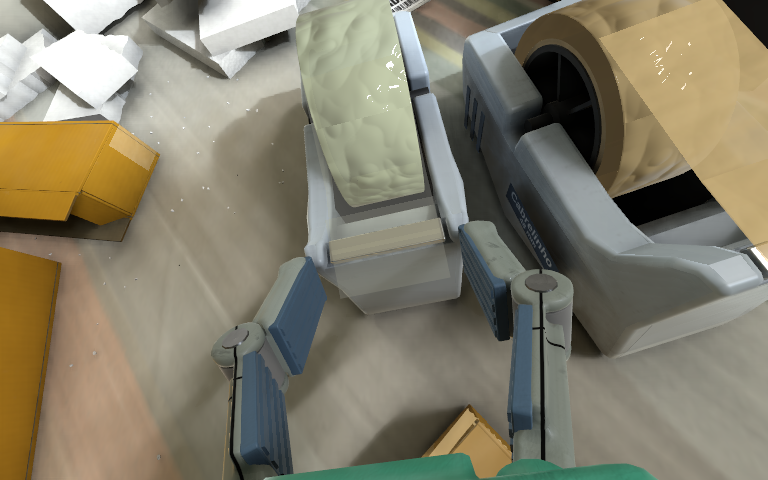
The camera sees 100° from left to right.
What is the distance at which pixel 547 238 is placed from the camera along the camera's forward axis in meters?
0.197

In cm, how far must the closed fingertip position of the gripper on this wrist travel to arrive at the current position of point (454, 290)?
8.9

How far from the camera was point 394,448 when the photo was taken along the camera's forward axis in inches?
7.99

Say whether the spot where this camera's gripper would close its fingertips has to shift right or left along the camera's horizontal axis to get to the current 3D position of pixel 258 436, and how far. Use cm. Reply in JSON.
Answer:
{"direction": "left", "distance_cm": 2.8}

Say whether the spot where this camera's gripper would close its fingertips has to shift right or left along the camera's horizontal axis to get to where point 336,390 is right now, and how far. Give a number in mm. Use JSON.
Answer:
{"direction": "left", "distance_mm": 35}

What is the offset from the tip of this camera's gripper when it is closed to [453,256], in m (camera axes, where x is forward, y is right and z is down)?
(0.026, 0.031, -0.006)

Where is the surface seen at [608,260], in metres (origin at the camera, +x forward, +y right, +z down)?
(0.135, 0.095, 0.009)

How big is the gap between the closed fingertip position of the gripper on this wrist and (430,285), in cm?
7.0

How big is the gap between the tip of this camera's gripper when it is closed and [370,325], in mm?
116

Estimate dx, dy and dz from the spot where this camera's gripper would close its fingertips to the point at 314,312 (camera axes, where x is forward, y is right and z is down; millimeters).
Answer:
(0, -29, 14)

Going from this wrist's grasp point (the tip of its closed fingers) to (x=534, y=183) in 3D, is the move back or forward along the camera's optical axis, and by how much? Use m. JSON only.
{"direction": "forward", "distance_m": 0.047}

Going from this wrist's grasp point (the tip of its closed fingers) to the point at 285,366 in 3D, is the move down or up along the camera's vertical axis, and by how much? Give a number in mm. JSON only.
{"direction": "down", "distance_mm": 27}

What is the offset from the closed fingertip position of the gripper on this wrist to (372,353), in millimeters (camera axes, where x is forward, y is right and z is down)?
(99, -10, 65)

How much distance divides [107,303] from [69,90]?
266mm

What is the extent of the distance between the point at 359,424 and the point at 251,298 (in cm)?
12.5

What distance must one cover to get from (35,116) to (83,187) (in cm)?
24.4

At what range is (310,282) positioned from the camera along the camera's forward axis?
0.420ft

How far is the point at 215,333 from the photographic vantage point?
9.88 inches

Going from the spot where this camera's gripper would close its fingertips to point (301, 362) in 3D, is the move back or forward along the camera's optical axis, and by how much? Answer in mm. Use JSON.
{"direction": "back", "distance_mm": 20}

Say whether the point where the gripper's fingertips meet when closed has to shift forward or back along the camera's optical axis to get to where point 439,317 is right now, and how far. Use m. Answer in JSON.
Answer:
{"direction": "forward", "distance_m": 0.099}
